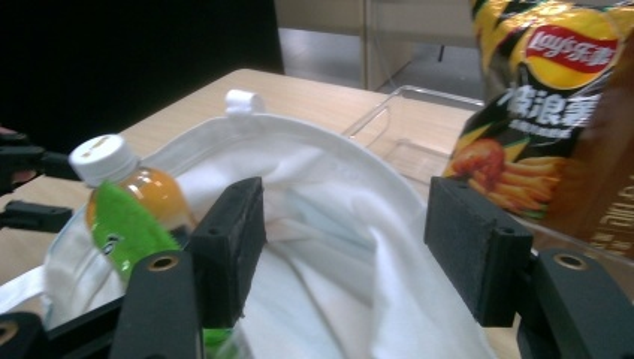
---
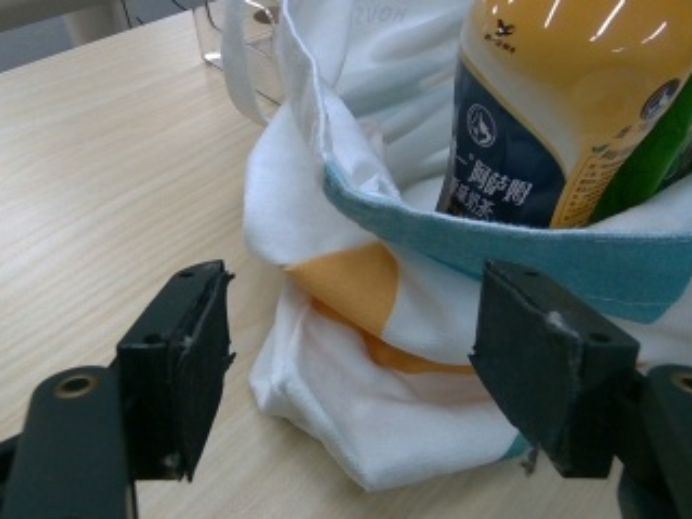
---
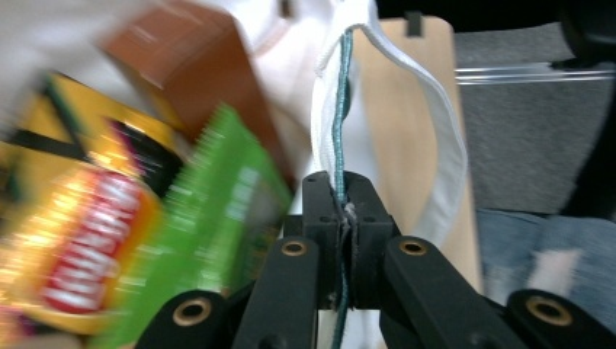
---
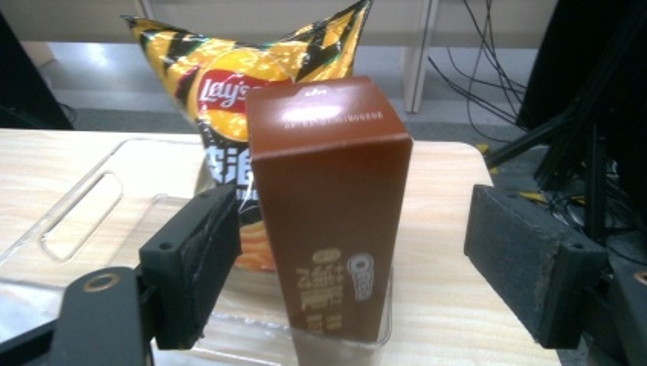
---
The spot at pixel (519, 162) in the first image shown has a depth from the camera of 255 millimeters.
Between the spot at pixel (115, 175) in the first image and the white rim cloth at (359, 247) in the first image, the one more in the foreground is the spot at pixel (115, 175) in the first image.
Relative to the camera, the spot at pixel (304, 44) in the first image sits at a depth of 2554 millimeters.
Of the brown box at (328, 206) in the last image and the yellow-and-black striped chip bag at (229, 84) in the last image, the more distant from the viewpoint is the yellow-and-black striped chip bag.
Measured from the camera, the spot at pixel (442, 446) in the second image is 151 millimeters away.
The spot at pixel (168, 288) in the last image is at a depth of 67 millimeters.
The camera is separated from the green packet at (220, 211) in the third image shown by 153 millimeters.
